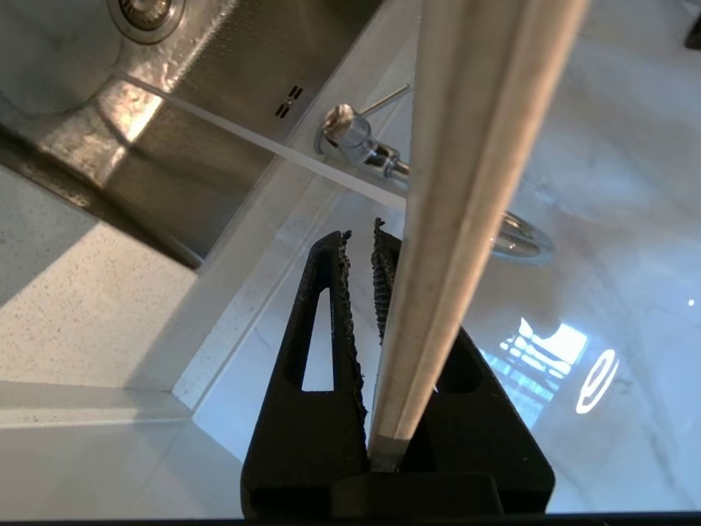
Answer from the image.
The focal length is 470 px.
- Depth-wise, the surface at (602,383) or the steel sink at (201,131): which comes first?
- The surface at (602,383)
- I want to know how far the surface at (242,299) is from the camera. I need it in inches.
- 24.8 in
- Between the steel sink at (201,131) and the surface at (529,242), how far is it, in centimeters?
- 44.6 cm
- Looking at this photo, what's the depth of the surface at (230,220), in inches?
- 23.5 in
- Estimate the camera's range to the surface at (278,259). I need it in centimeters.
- 63.3 cm
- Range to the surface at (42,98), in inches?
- 19.5 in
